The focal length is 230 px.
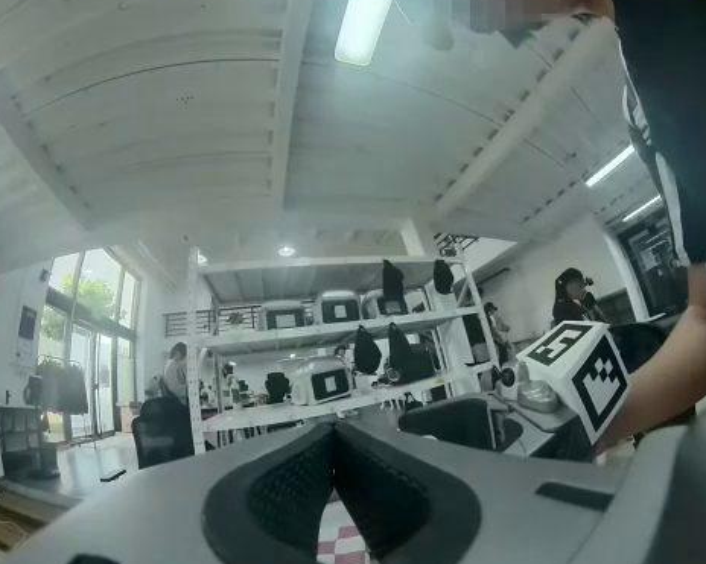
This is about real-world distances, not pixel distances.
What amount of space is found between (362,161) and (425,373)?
3.217 ft

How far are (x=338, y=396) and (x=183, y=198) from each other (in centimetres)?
115.8

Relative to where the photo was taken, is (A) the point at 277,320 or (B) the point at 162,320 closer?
(A) the point at 277,320

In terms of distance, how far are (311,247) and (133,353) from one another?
8.966 feet

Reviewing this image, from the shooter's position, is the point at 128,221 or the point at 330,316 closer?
the point at 330,316

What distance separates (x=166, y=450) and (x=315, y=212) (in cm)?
129.0

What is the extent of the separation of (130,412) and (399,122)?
10.939ft

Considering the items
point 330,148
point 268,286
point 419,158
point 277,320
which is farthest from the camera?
point 419,158

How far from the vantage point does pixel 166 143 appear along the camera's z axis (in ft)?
2.262

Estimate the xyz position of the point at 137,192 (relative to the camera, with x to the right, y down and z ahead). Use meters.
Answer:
(-1.010, -0.477, 0.812)

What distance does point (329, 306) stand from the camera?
737mm

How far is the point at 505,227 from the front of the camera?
183.3 cm

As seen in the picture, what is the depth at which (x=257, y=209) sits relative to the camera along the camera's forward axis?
1099 mm

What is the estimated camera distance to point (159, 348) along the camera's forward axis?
2.501 m

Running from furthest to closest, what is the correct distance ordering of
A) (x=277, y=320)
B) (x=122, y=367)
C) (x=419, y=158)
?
(x=122, y=367), (x=419, y=158), (x=277, y=320)

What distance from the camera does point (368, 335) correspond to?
644 mm

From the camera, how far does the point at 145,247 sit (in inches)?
86.05

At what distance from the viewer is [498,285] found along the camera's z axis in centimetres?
283.7

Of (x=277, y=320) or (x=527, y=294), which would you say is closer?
(x=277, y=320)

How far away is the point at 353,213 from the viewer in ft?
4.107

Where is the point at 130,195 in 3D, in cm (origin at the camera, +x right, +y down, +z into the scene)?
(-105.6, -46.9, 80.1)

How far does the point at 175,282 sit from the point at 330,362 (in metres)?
3.546

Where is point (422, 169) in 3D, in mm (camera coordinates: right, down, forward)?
(378, -610, 1198)
